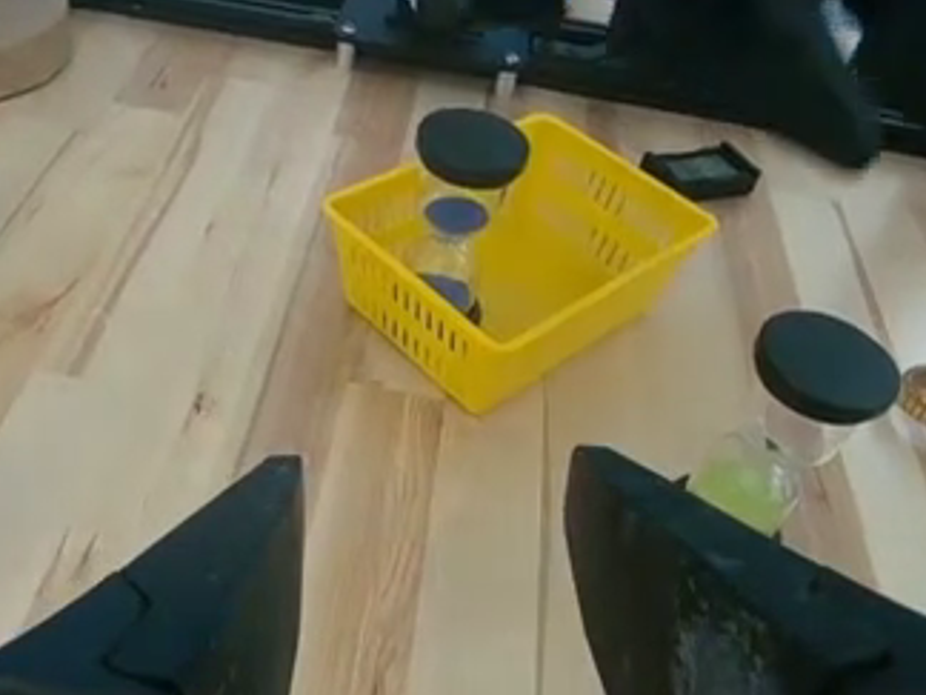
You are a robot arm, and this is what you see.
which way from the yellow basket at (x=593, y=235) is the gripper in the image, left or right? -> left
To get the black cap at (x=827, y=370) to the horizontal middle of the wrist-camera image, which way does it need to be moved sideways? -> left
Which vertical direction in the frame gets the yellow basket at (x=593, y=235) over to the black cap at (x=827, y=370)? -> down
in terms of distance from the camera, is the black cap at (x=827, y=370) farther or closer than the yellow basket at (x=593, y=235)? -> closer
